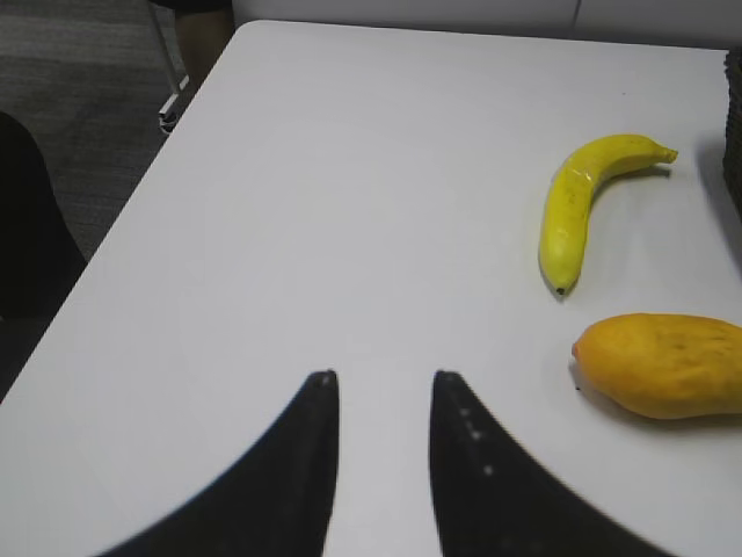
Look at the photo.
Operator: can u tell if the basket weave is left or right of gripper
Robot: right
